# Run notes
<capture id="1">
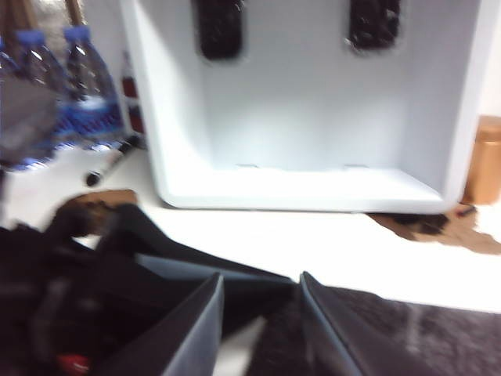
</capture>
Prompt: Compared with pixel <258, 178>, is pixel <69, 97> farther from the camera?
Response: yes

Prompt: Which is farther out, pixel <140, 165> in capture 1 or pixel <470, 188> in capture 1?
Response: pixel <140, 165> in capture 1

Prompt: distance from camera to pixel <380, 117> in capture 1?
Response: about 28.7 cm

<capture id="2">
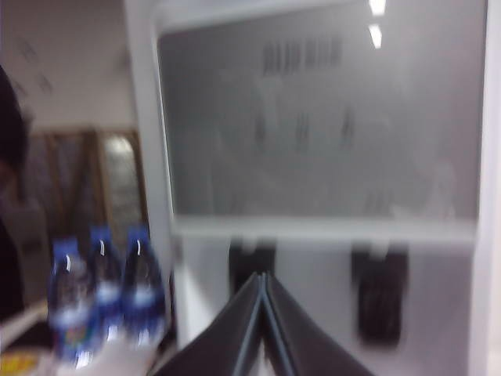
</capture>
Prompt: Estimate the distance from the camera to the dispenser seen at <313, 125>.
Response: about 24.4 cm

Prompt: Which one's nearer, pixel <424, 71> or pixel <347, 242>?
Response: pixel <424, 71>

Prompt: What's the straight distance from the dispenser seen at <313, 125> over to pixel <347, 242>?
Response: about 8.6 cm

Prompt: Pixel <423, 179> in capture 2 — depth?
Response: about 23.1 cm

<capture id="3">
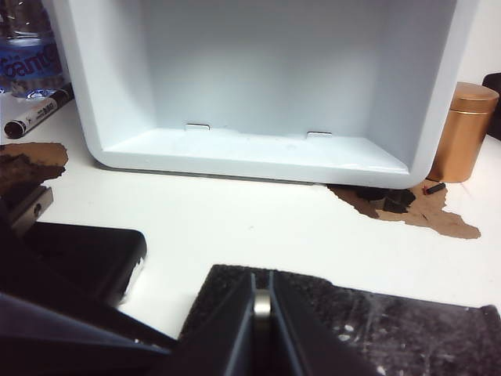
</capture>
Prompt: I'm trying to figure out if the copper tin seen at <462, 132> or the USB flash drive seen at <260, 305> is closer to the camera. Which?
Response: the USB flash drive

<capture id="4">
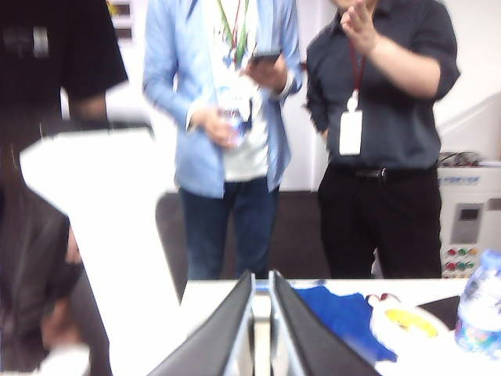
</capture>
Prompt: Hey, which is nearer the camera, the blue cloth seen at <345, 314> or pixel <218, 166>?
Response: the blue cloth seen at <345, 314>

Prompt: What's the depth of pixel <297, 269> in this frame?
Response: about 207.5 cm

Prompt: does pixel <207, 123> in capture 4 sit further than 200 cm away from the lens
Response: no

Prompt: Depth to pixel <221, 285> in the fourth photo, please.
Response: about 74.6 cm

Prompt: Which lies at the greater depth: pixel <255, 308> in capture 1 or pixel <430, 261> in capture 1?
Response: pixel <430, 261> in capture 1

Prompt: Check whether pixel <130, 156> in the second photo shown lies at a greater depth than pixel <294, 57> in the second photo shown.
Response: yes

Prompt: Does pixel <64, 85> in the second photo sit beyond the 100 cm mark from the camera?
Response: yes

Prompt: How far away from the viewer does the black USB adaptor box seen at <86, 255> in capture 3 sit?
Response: about 16.8 cm

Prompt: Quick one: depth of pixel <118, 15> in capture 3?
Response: about 24.1 cm

